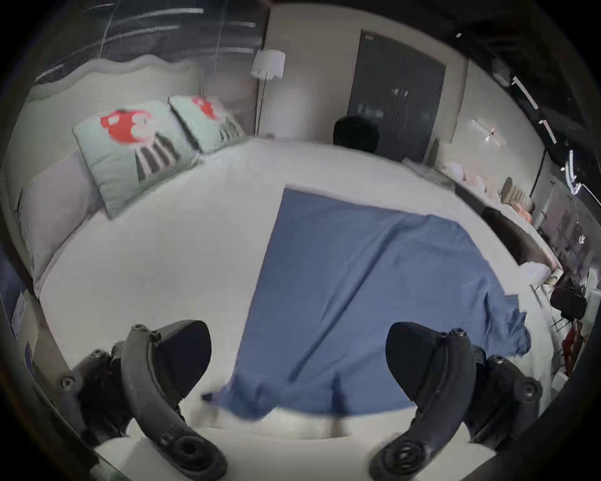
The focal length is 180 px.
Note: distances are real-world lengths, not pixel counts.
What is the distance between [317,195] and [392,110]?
106.38 inches

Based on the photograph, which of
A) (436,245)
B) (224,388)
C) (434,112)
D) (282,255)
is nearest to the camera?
(224,388)

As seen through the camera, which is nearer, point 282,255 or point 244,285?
point 244,285

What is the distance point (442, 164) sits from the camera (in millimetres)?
2061

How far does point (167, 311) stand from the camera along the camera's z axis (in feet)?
0.57

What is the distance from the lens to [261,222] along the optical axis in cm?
33.7

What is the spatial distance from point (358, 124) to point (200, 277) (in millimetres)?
1978

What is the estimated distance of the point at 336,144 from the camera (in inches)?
63.80

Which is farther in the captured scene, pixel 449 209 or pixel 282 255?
pixel 449 209

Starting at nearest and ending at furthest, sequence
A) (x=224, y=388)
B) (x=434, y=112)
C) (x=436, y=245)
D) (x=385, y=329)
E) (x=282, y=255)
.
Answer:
(x=224, y=388) → (x=385, y=329) → (x=282, y=255) → (x=436, y=245) → (x=434, y=112)

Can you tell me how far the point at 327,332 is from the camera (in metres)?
0.19

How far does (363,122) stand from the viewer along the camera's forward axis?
1.54 metres

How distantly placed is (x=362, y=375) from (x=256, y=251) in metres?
0.23

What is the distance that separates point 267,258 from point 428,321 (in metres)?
0.27

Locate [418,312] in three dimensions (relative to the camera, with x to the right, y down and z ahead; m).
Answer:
(0.179, 0.110, 0.217)

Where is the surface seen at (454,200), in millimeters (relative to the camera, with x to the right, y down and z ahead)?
(857, -222, 739)

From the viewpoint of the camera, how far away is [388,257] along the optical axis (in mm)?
298

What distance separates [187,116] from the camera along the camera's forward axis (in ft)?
1.96

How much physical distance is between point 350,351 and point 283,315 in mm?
92

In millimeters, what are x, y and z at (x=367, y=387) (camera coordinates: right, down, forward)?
(73, 162, 143)

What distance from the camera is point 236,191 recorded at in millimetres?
423

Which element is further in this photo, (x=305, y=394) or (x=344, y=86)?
(x=344, y=86)

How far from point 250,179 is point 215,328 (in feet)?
1.38
